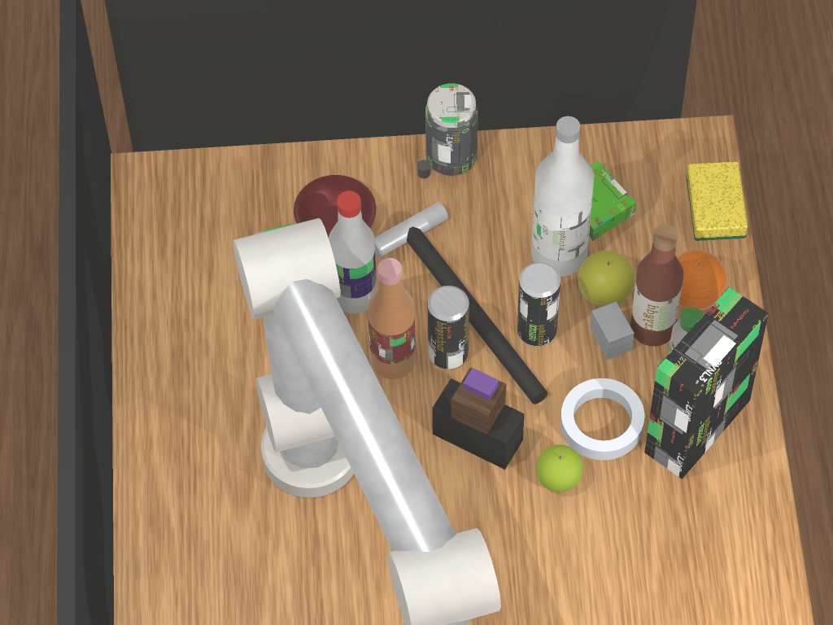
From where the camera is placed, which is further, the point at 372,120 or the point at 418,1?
the point at 372,120

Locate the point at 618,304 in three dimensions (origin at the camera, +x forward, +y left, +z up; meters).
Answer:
(3.358, -0.266, 0.010)

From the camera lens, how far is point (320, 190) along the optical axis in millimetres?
3484

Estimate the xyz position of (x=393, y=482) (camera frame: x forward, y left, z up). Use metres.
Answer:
(2.856, 0.026, -0.190)

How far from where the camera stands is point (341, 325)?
115.00 inches

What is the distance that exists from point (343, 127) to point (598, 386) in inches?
39.00

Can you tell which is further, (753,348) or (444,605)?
(753,348)

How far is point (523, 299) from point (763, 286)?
52.28 inches

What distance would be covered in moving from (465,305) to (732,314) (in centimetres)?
34.8

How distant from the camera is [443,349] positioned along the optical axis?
10.884 feet

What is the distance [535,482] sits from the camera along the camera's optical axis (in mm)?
3280

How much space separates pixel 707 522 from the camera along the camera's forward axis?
10.658ft

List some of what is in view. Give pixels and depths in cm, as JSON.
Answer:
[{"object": "bottle", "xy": [563, 203], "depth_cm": 328.0}, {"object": "hammer", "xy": [449, 277], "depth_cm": 340.8}]

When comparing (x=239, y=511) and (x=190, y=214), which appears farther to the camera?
(x=190, y=214)

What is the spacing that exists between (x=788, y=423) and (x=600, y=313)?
3.709 ft

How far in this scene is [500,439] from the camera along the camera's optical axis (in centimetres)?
322.9

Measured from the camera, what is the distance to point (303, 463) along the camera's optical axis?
324.5 cm

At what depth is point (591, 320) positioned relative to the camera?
3.371 meters
